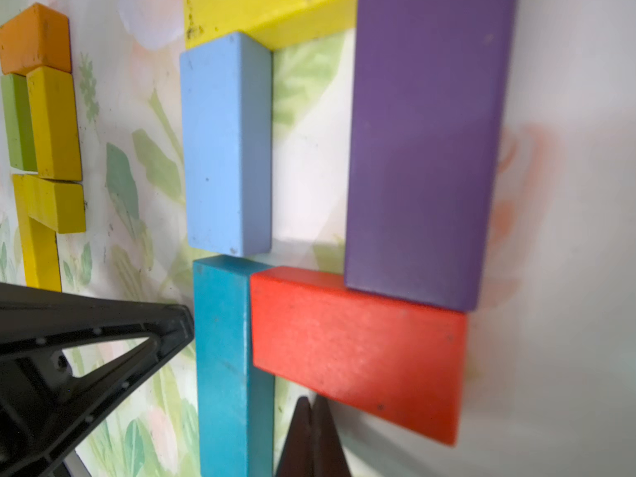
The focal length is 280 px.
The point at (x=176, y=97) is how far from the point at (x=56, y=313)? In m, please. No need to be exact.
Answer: approx. 0.09 m
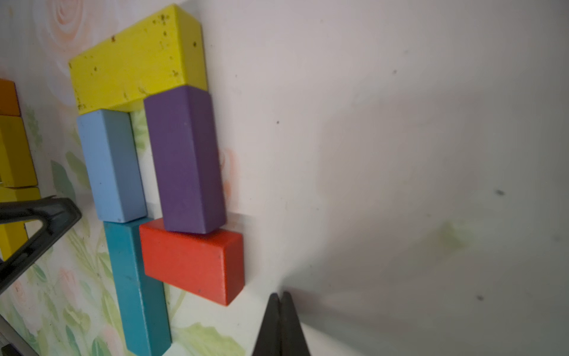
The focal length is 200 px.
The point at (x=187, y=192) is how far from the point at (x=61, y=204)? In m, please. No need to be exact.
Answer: approx. 0.11 m
